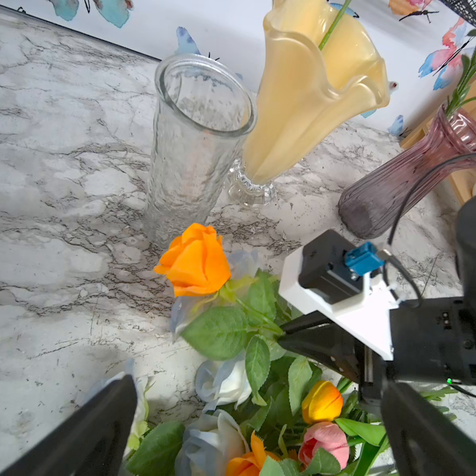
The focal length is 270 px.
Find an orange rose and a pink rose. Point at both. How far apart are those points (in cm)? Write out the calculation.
Orange rose: at (194, 266), depth ≈ 19.1 cm
Pink rose: at (324, 435), depth ≈ 20.7 cm
Difference in the image plane ≈ 15.7 cm
Depth difference = 20.7 - 19.1 = 1.6 cm
Total distance = sqrt(difference in the image plane^2 + depth difference^2) = sqrt(15.7^2 + 1.6^2) = 15.8 cm
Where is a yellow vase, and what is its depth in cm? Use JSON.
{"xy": [319, 88], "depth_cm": 22.7}
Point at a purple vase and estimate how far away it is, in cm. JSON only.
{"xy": [371, 199], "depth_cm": 42.5}
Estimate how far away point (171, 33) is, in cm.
45.7
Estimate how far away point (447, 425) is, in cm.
7.2
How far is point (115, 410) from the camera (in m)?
0.086
